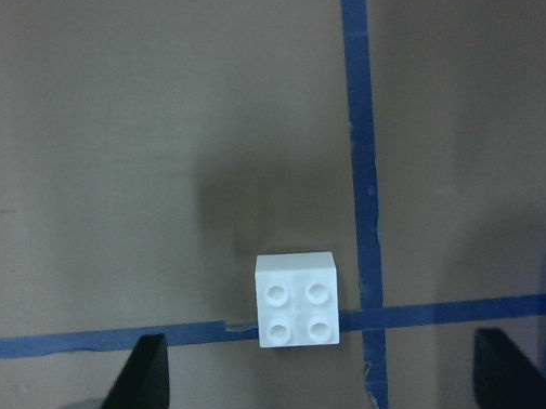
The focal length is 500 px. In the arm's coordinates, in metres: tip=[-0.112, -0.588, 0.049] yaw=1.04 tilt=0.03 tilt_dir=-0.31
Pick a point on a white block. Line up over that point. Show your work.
White block: pixel (295, 282)
Going straight down, the gripper lands at: (310, 298)
Error right in the image ≈ -0.007 m
Error up in the image ≈ 0.005 m
Image right, in the arm's axes = (cos(yaw), sin(yaw)) = (cos(1.04), sin(1.04)) = (0.506, 0.862)
Image up, in the arm's axes = (-sin(yaw), cos(yaw)) = (-0.862, 0.506)
Move = error right × image right + error up × image up = -0.007 × (0.506, 0.862) + 0.005 × (-0.862, 0.506) = (-0.008, -0.004) m
Target = tip + move = (-0.112, -0.588) + (-0.008, -0.004) = (-0.120, -0.592) m
Distance to move = √((-0.008)² + (-0.004)²) = 0.009 m
Already lined up (within 0.02 m)? 0.009 < 0.02, so yes
